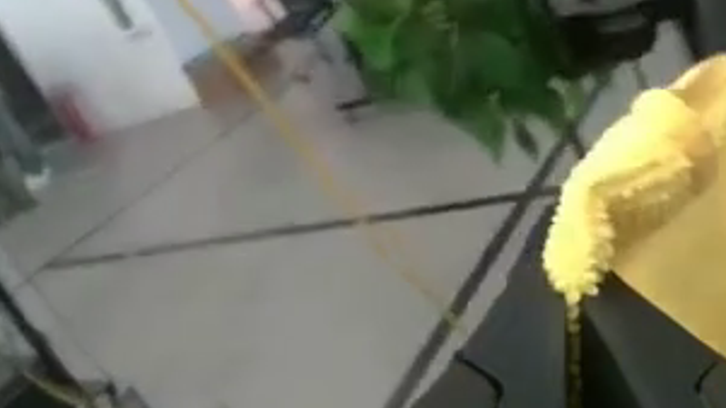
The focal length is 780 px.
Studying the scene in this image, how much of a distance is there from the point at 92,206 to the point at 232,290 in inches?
92.90

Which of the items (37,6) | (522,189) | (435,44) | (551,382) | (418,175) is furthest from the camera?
(37,6)

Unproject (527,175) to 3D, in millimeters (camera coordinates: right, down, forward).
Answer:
(733, -129, 3421)

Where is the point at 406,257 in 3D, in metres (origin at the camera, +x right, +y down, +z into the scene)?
(0.190, 0.219, 3.286)

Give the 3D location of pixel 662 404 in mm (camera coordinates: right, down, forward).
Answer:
(25, 17, 64)

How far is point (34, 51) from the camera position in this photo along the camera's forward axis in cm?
574.1

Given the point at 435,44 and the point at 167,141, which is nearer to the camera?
the point at 435,44

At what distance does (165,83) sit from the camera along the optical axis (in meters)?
6.038

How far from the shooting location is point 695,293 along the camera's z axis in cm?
10.6

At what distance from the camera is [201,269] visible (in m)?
4.315

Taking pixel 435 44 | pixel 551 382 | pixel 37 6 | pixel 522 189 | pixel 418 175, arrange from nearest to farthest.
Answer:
pixel 551 382, pixel 435 44, pixel 522 189, pixel 418 175, pixel 37 6

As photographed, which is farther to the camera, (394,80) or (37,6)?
(37,6)

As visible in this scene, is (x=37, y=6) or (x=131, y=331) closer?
(x=131, y=331)

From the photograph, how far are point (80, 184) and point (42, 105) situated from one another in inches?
24.43

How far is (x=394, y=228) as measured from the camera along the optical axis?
3599 millimetres

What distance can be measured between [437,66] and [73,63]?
5.806m

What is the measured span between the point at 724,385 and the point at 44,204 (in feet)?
20.896

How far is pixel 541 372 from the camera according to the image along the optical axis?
71 mm

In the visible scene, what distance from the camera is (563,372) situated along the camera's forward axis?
0.236 feet

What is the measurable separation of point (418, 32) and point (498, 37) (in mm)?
48

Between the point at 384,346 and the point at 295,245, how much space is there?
1.319 meters

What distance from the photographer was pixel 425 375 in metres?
2.531

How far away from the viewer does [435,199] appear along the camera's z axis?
3.633 m
